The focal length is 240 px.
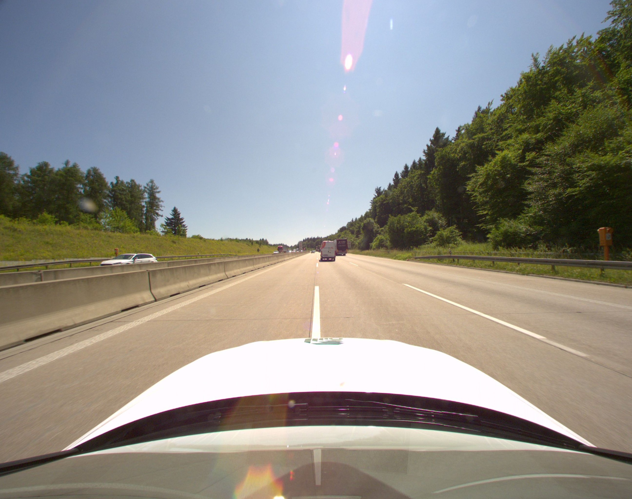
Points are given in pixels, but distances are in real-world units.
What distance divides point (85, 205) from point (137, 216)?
12531mm

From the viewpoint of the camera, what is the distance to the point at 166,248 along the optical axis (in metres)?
48.6

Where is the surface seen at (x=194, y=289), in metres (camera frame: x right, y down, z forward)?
(-5.13, 1.69, 9.66)

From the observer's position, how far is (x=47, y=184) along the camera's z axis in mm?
55520

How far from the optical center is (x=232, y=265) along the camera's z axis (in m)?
14.7

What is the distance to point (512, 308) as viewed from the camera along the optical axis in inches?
226

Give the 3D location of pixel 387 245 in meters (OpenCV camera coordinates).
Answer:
(15.47, -0.60, 54.77)

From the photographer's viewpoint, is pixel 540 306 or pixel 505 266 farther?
pixel 505 266

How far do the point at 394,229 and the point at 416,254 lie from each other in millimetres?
13752

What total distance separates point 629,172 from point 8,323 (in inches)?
878

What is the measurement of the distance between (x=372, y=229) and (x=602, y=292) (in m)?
67.1

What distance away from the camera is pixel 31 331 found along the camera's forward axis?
4.31 metres

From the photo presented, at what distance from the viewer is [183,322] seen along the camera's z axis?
16.9ft

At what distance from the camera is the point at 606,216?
1292 cm

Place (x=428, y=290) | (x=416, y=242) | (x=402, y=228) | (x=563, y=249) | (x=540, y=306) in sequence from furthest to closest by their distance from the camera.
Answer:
(x=402, y=228) > (x=416, y=242) > (x=563, y=249) > (x=428, y=290) > (x=540, y=306)

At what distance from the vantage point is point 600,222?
1282cm

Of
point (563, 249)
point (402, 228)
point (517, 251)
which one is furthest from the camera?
point (402, 228)

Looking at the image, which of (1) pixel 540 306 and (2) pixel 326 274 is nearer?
(1) pixel 540 306

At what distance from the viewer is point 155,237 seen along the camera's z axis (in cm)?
5069

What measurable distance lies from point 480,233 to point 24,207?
368 ft

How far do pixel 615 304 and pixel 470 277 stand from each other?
549 cm

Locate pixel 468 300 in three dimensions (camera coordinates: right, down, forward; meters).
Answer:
(4.14, 1.45, 6.61)

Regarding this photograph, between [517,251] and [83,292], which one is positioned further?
[517,251]
